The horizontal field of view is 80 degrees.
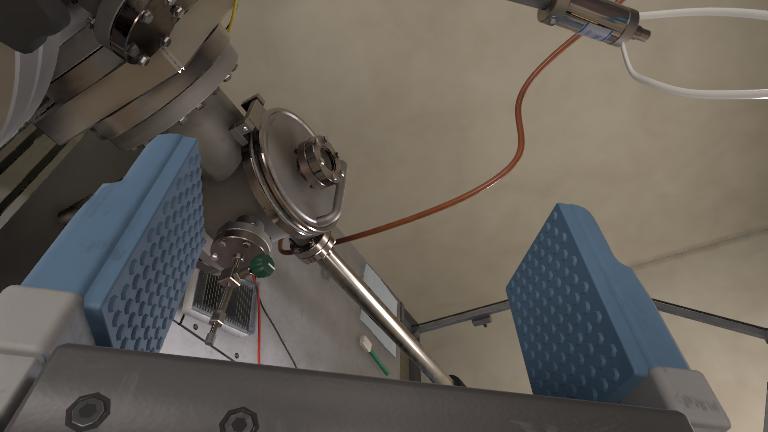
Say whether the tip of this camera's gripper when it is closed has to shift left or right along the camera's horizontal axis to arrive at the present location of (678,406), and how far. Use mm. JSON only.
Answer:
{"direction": "right", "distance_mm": 55}

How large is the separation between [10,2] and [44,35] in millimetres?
17

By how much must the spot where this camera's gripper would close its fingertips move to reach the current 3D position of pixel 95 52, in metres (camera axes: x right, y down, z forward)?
(-0.267, -0.155, 0.297)

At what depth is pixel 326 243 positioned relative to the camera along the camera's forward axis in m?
0.71

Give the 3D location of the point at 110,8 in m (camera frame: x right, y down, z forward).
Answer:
(-0.201, -0.153, 0.336)

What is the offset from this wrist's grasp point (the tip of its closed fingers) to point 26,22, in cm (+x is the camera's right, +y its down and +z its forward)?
(-16.3, -9.2, 8.0)

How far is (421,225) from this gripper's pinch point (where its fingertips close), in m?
2.90

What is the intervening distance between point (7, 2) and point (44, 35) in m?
0.02

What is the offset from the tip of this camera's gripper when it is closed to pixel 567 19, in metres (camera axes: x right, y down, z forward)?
(0.190, -0.202, 0.334)

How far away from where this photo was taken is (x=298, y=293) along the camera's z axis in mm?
980

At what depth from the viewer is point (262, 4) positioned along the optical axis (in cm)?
208.8

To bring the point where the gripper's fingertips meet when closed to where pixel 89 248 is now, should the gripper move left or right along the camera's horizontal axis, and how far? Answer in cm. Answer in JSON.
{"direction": "left", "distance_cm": 4.9}

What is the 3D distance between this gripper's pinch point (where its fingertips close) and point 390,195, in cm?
272.5

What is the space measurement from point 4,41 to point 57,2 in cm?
3.4

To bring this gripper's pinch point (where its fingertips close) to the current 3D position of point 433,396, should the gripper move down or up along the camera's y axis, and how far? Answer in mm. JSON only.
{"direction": "down", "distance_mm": 24}

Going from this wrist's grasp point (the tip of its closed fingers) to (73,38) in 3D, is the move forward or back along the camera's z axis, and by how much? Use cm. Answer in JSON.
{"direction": "forward", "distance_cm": 28.5}

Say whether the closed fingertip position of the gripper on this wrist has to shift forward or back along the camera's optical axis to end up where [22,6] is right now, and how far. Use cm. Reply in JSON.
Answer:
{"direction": "forward", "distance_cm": 7.5}

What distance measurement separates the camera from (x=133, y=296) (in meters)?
0.09

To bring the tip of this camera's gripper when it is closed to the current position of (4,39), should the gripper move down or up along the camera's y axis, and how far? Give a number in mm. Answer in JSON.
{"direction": "up", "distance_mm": 86}

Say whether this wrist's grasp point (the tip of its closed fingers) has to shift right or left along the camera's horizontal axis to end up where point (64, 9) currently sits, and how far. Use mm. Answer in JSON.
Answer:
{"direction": "left", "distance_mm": 149}
